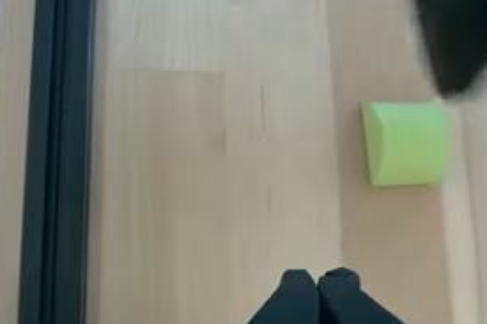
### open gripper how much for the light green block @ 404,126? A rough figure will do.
~4 cm

